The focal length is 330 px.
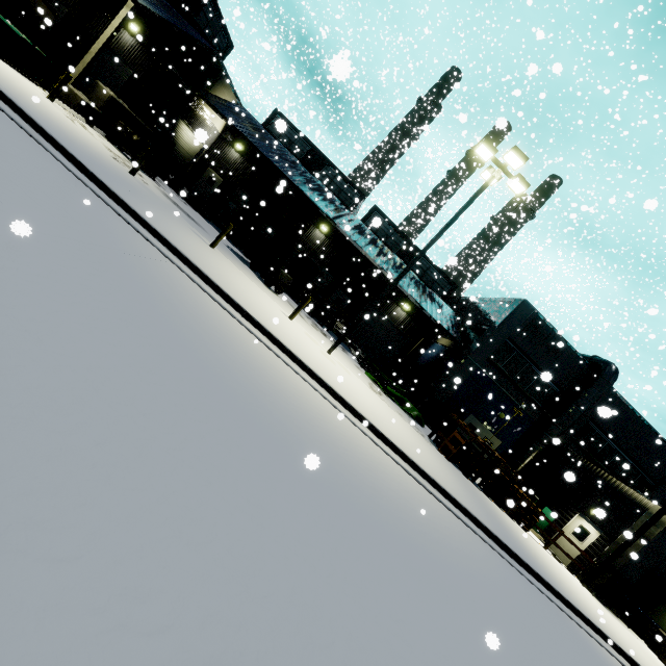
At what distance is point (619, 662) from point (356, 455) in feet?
35.2

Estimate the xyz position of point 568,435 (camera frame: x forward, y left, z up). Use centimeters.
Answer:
(2217, -1569, -682)

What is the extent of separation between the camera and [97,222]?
6.34 m

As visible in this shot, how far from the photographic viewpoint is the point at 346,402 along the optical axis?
8.88m

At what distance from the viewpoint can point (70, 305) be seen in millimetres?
3586

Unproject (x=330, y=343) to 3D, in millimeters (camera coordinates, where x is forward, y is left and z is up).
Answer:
(18219, 142, -598)

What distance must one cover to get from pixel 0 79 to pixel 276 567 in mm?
13259

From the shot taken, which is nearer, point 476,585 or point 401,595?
point 401,595

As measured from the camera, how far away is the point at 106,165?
10.1m

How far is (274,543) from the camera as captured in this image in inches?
119

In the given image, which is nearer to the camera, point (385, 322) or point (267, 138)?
point (267, 138)

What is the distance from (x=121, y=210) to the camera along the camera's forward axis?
26.2 ft

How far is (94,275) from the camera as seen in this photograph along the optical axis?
453cm

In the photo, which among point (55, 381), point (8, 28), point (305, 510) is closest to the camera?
point (55, 381)

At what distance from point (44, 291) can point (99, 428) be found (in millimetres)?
1833

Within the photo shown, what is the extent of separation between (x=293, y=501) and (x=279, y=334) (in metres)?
5.81

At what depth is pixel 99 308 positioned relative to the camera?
3.96 metres

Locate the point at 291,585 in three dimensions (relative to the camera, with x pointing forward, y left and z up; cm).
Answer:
(279, 34, -212)

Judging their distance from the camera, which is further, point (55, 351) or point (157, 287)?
point (157, 287)

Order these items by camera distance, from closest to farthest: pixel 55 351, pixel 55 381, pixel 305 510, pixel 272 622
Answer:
pixel 272 622
pixel 55 381
pixel 55 351
pixel 305 510

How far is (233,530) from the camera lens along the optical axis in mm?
2801

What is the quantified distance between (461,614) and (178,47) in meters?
28.9

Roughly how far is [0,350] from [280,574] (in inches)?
111
